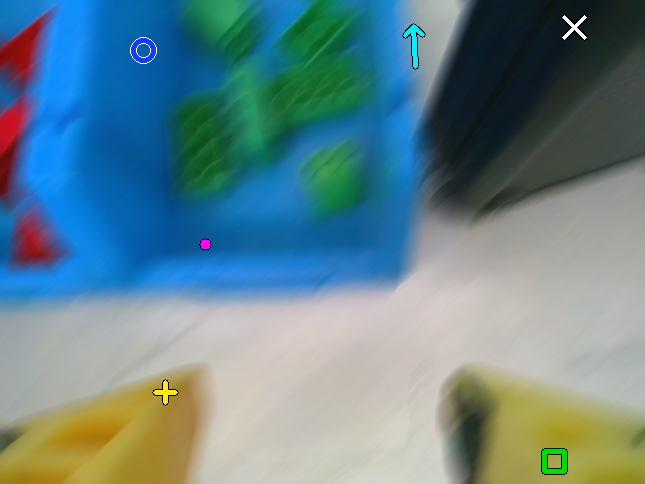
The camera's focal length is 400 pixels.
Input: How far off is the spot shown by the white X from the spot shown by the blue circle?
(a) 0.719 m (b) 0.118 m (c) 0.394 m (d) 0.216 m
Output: (d)
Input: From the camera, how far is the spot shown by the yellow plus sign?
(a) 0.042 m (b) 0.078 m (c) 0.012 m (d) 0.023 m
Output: (b)
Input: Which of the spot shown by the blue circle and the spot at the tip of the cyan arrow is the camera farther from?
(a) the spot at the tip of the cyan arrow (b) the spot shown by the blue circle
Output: (a)
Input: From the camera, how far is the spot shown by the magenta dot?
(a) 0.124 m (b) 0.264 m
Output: (b)
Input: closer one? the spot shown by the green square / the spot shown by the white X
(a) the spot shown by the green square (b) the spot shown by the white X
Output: (a)
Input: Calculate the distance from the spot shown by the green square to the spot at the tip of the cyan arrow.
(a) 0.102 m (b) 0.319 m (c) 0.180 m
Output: (b)
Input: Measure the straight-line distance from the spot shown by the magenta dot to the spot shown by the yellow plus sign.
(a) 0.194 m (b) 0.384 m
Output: (a)
